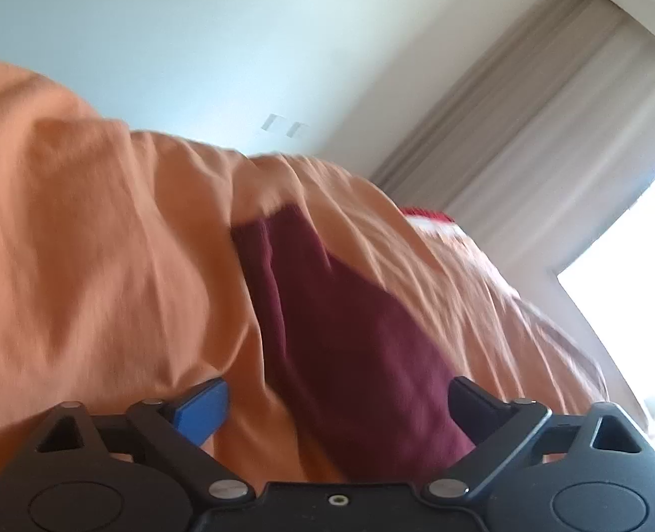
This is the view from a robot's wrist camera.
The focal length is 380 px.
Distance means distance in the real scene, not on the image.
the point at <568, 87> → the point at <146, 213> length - 108.4 inches
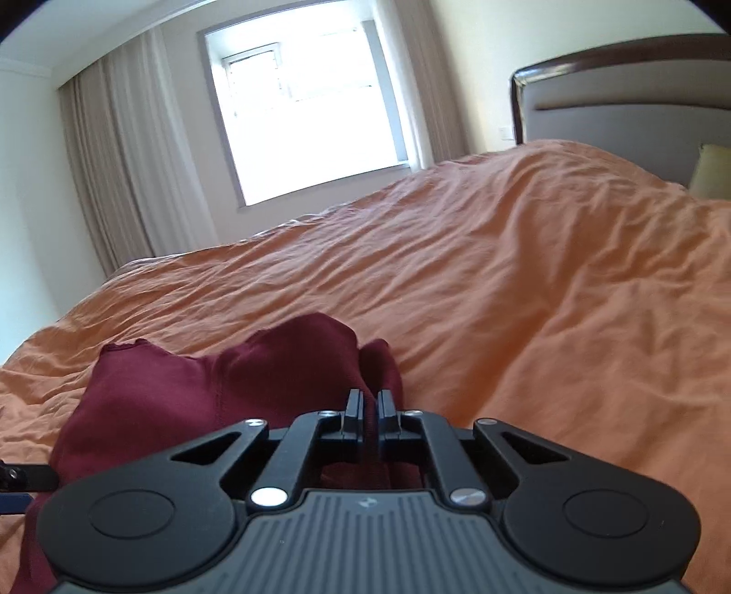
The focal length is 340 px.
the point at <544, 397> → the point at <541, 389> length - 0.3 inches
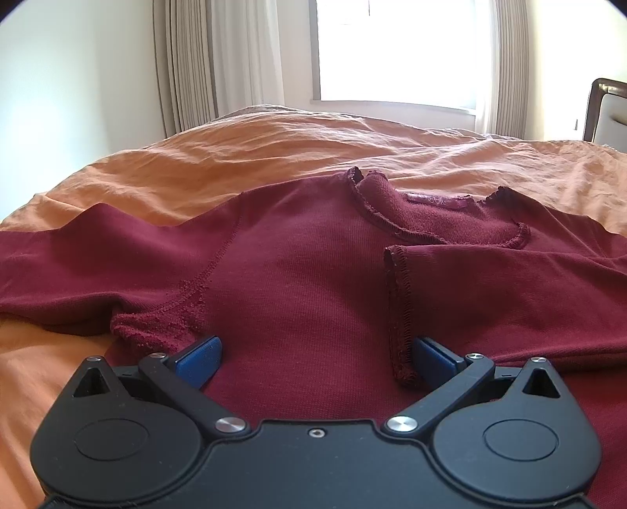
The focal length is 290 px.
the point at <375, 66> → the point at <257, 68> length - 40.4 inches
